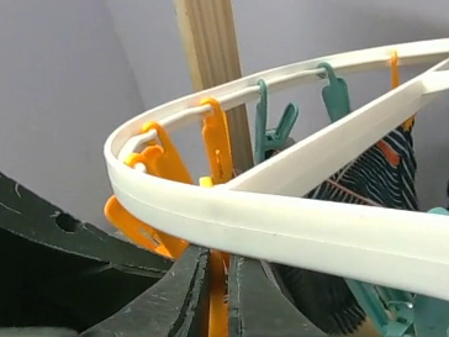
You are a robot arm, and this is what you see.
Prompt: Give me the side offset to the orange clip located at (170, 164), measured from the fingertips. (in inches)
Response: Left 0.9 in.

Prompt: how far away is the orange clip located at (170, 164) from the camera in this shot
(in inches)
Response: 7.6 in.

